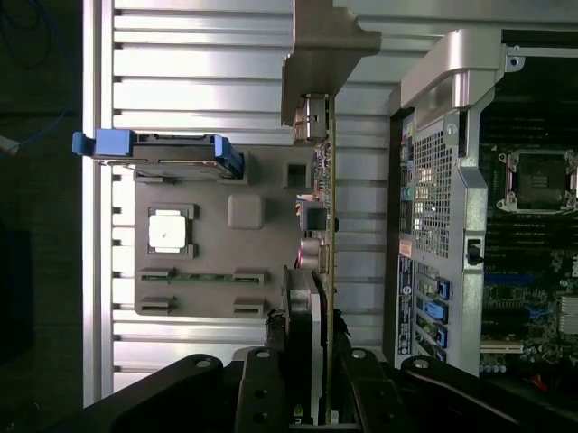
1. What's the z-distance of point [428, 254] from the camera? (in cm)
33.6 cm.
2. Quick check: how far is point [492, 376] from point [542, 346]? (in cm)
7.2 cm.
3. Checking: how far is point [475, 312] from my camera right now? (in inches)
10.7 in.
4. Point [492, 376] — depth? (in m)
0.420 m.
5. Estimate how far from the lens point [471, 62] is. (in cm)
26.4 cm.
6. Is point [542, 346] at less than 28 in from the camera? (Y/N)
Y.
